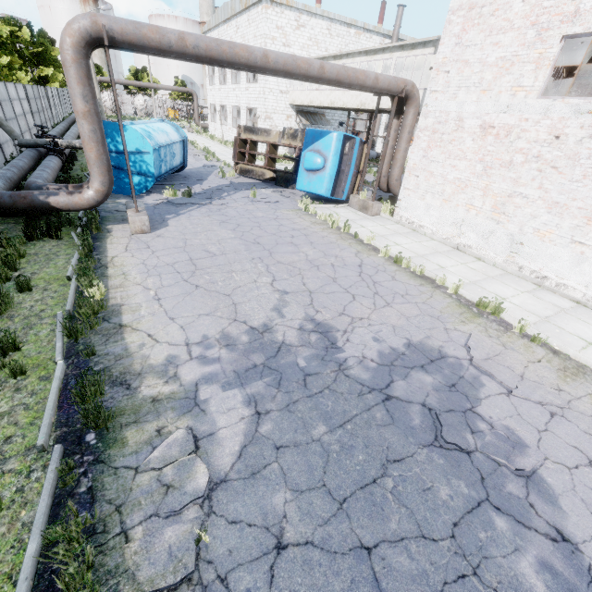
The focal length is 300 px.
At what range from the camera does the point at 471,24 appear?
9.60 metres

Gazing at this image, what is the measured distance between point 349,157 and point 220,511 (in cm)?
1457

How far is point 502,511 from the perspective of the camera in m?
3.52

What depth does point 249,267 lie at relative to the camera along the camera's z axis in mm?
8297

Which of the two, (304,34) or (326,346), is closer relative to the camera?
(326,346)

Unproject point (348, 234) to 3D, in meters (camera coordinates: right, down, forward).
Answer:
(2.03, -2.39, 11.51)

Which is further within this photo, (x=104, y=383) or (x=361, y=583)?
(x=104, y=383)

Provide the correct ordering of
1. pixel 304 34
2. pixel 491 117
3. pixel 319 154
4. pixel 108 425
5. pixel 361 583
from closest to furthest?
pixel 361 583 → pixel 108 425 → pixel 491 117 → pixel 319 154 → pixel 304 34

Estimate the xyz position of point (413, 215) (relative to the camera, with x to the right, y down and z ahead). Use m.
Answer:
(5.09, -3.48, 12.88)

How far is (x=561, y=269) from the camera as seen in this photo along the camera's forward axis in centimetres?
870

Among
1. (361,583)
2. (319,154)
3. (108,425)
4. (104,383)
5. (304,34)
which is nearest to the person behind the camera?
(361,583)

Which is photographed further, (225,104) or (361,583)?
(225,104)

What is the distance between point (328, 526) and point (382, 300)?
522 centimetres

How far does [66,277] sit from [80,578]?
612 cm

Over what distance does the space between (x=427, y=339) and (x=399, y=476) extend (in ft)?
10.6

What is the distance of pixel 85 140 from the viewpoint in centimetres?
796

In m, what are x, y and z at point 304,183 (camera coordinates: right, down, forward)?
(0.43, -5.48, 14.45)

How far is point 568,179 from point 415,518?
9739 mm

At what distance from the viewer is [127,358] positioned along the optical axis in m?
5.01

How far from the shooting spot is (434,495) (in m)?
3.61

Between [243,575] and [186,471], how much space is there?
1.21 m

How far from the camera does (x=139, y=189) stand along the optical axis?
516 inches

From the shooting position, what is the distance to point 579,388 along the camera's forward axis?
17.9 ft
